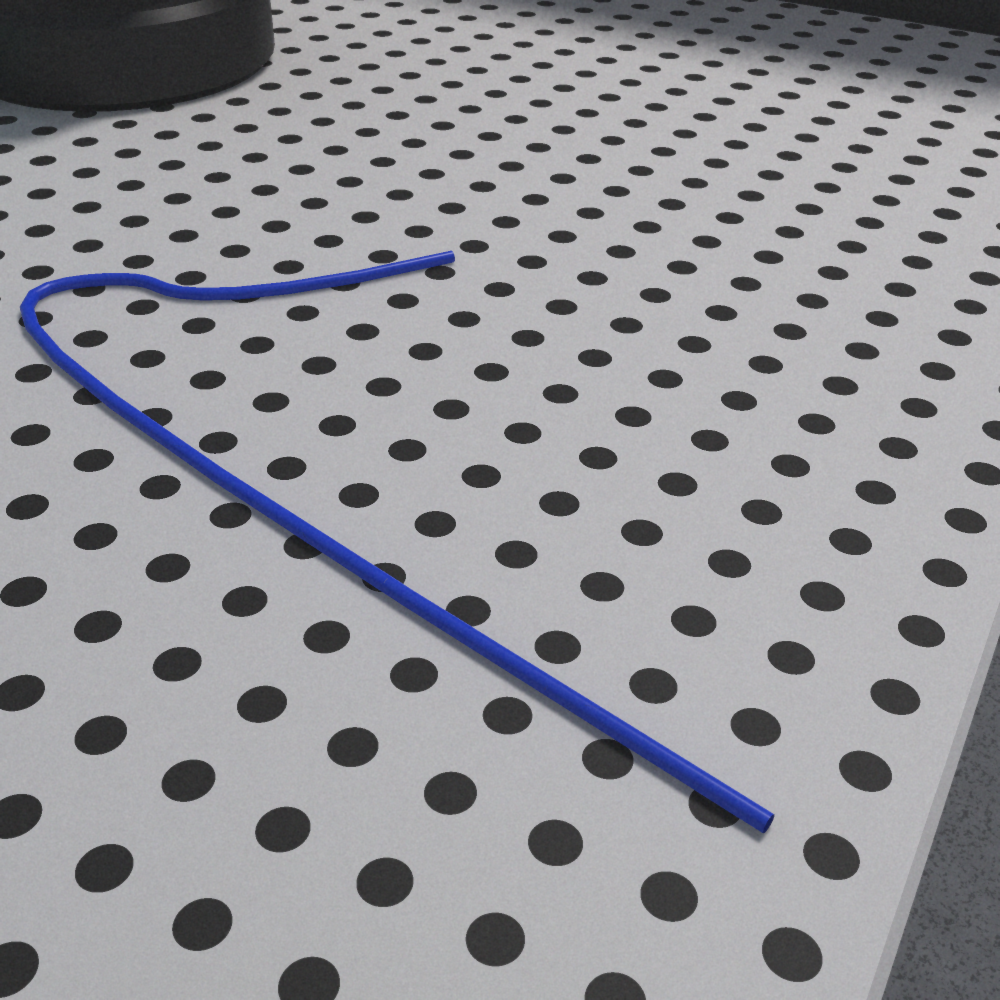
> How far off is the surface at 342,274 from the surface at 445,611 (inches)?
5.7
> What distance is the surface at 221,44 from the camera at (inches)?
17.9
> Can you tell how far the surface at 445,611 is from the camera (inches)?
9.2
> 30 in: is the surface at 452,482 farther than that from the camera? Reply YES or NO.
NO
> Let me know the depth of the surface at 280,26. (Unit: inches)
21.1
